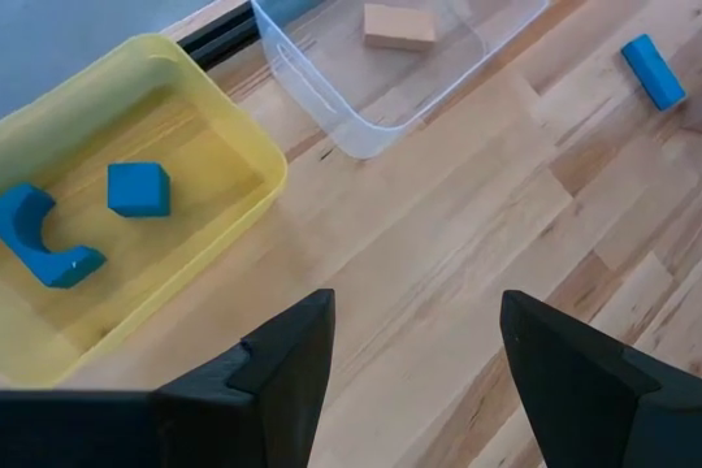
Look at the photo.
(1) How would the gripper need to translate, in its own coordinates, for its tips to touch the yellow bin seen at (141,109), in centimeters? No need to be exact.
Solution: left by 19; up by 4; forward by 21
(2) Fingertips to the blue cube seen at (138,180), what's the distance, in centimeters? No need to be exact.
Solution: 24
(3) Relative to my gripper, is the blue block seen at (640,52) on the left or the right?
Solution: right
